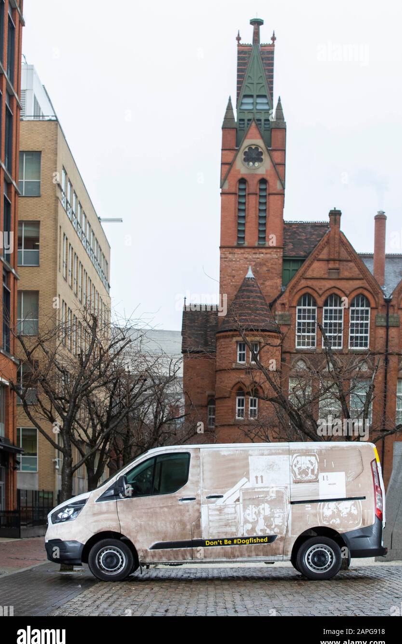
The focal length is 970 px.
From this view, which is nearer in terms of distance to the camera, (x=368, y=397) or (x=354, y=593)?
(x=354, y=593)

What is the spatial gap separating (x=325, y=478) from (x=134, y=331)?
42.3 feet

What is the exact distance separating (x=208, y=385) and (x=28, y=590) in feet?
166

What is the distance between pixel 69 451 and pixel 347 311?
42105mm

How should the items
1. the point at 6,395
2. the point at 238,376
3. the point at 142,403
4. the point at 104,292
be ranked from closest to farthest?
the point at 142,403, the point at 6,395, the point at 238,376, the point at 104,292

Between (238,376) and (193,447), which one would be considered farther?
(238,376)

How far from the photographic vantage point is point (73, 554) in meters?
14.2

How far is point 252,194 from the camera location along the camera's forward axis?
2474 inches

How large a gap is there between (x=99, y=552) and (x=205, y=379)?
4973 cm

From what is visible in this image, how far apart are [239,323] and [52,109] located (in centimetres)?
4905

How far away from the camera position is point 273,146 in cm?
6367

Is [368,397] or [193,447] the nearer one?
[193,447]

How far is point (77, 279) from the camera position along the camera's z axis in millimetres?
58666

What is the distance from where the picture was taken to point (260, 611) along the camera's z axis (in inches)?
418

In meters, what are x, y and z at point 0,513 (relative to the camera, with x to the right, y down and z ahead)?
(-6.96, 6.65, 33.48)

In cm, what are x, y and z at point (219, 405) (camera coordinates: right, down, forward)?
(111, 513, 5958)

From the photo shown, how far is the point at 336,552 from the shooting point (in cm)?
1413

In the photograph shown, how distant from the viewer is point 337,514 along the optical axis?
14177 millimetres

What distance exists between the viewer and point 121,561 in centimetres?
1412

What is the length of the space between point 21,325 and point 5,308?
9.40 meters

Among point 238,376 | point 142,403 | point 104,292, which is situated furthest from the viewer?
point 104,292

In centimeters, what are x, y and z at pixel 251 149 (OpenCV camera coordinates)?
(330, -1136, 6348)

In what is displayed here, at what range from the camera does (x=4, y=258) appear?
120ft
